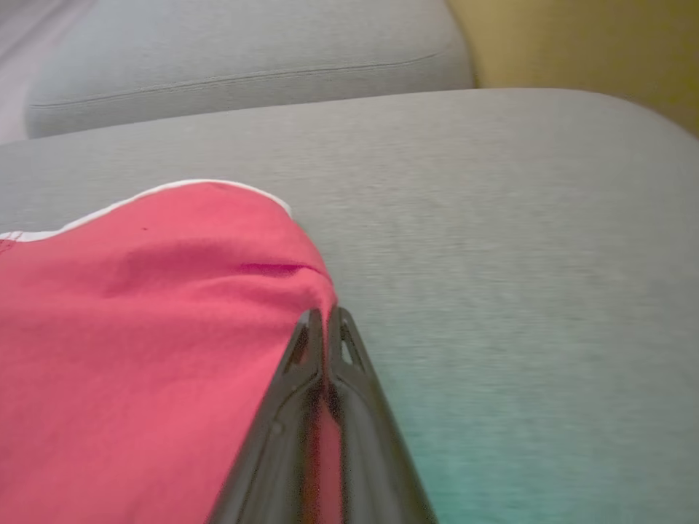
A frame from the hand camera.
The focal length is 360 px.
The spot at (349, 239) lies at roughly 7in from the camera.
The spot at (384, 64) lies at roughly 16in from the camera.
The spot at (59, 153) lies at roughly 10in from the camera.
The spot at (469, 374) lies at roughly 6in from the camera.
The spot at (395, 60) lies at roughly 16in from the camera.
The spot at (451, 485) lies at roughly 5in from the camera.
